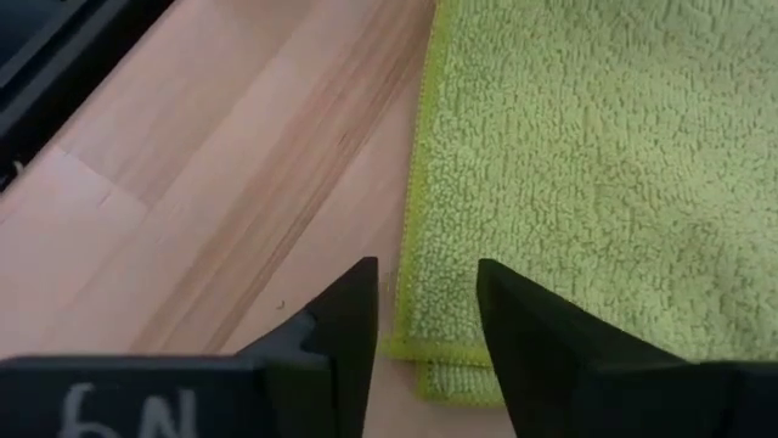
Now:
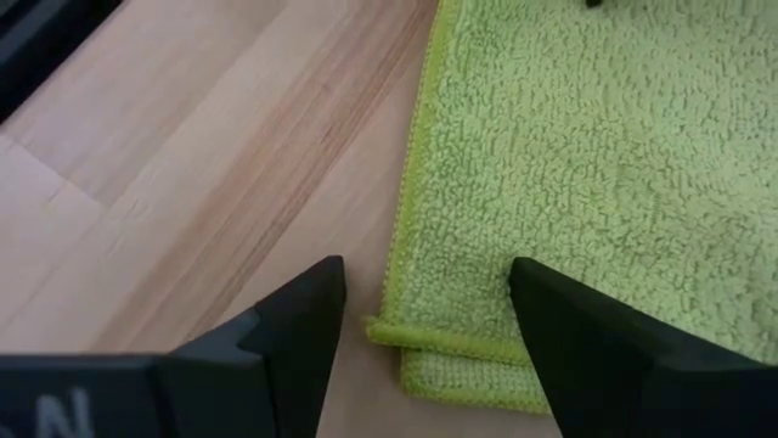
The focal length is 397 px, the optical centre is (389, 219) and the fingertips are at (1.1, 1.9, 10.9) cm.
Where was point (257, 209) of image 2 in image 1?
[282, 207]
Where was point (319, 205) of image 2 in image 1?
[334, 206]
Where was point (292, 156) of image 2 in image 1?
[312, 159]
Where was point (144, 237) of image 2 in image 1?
[186, 236]
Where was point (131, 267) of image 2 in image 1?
[178, 262]
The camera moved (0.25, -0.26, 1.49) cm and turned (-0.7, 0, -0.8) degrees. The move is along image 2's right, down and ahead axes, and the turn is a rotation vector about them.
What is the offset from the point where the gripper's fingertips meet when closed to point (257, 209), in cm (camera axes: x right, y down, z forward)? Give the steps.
Same point in image 1: (282, 207)
Lens distortion: small
Without the rotation = (282, 207) rotated by (0.7, 0, 0.8) degrees = (282, 201)
Parallax in x = 282 − 257 = 25 px
Pixels from centre = 282 − 389 = -107 px
Depth = (focal length × move right − pixels from centre × move ahead) / parallax = (397 × 0.25 − (-107) × 1.49) / 25 = (99.25 − (-159.43)) / 25 = 258.68 / 25 = 10.3 cm
Right of the camera = (x − centre x) × depth / focal length = (257 − 389) × 10.3 / 397 = -3.4 cm
Down from the camera = (y − centre y) × depth / focal length = (209 − 219) × 10.3 / 397 = -0.3 cm
From the fingertips = (right, down, depth) − fingertips = (-3.4, -0.3, 10.3) − (1.1, 1.9, 10.9) = (-4.5, -2.2, -0.6) cm
Between the fingers? no
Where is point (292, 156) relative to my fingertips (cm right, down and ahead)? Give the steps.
Same point in image 1: (312, 159)
Lens distortion: small
Without the rotation = (312, 159) rotated by (0.7, 0, 0.8) degrees = (313, 153)
Parallax in x = 313 − 292 = 21 px
Pixels from centre = 313 − 389 = -76 px
Depth = (focal length × move right − pixels from centre × move ahead) / parallax = (397 × 0.25 − (-76) × 1.49) / 21 = (99.25 − (-113.24)) / 21 = 212.49 / 21 = 10.1 cm
Right of the camera = (x − centre x) × depth / focal length = (292 − 389) × 10.1 / 397 = -2.5 cm
Down from the camera = (y − centre y) × depth / focal length = (156 − 219) × 10.1 / 397 = -1.6 cm
From the fingertips = (right, down, depth) − fingertips = (-2.5, -1.6, 10.1) − (1.1, 1.9, 10.9) = (-3.6, -3.5, -0.8) cm
Between the fingers? no
